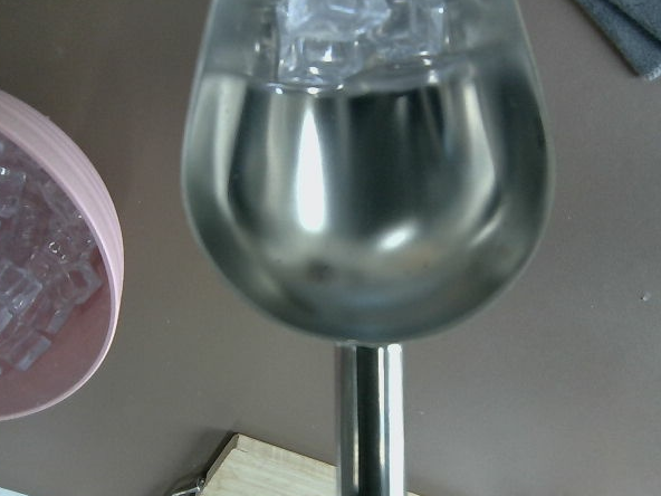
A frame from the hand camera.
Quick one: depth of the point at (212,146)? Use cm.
roughly 17.6 centimeters
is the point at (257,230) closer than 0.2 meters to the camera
yep
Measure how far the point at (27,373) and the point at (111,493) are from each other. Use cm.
roughly 21.9 centimeters
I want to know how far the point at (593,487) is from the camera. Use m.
roughly 0.499 meters
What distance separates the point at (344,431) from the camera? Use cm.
roughly 11.6 centimeters
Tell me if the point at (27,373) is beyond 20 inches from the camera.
nope
